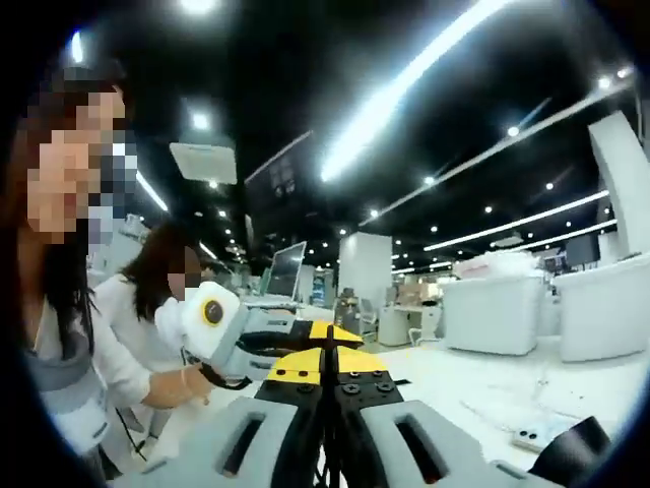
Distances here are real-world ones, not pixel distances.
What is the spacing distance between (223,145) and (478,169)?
3.80 meters

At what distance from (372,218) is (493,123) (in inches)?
132.27

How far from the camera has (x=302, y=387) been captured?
64 millimetres

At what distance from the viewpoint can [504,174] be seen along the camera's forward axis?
8.891 feet

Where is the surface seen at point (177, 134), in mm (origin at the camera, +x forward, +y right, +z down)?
(2072, -2203, -1532)

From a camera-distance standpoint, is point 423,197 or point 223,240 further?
point 223,240

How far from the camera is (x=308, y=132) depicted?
2.558 ft

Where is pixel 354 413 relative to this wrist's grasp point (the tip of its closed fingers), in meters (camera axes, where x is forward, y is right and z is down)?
(-0.074, -0.005, -0.001)

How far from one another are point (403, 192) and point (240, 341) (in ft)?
13.38

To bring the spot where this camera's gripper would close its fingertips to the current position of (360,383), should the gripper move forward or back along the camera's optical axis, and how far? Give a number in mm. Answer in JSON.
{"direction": "back", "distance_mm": 57}

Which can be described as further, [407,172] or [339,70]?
[407,172]

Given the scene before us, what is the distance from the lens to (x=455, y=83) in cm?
151.0

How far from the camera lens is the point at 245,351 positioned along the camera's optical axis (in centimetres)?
18.2

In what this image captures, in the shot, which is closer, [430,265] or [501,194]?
[501,194]

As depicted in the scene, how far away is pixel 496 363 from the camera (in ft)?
1.42

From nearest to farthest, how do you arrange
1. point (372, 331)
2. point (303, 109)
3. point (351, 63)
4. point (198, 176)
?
point (351, 63)
point (303, 109)
point (198, 176)
point (372, 331)

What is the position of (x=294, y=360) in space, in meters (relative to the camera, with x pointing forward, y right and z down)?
(0.088, -0.019, 0.053)

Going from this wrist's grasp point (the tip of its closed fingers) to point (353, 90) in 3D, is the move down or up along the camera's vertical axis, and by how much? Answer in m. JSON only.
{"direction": "up", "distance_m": 1.643}

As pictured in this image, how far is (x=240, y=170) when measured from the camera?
3073mm

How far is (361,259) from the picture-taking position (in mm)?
5243

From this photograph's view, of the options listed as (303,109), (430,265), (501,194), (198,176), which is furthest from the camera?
(430,265)

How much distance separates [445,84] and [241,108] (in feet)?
7.47

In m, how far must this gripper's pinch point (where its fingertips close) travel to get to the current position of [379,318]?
4.15

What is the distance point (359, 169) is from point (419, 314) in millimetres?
2704

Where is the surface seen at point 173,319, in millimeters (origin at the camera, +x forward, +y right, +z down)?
(154, -157, 72)

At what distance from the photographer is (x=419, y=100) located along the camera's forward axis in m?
1.88

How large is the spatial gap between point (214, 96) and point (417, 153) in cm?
280.1
